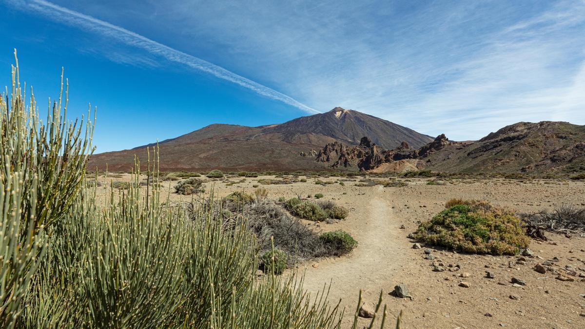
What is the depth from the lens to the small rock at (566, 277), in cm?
478.9
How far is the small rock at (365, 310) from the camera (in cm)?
406.6
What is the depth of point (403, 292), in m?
4.586
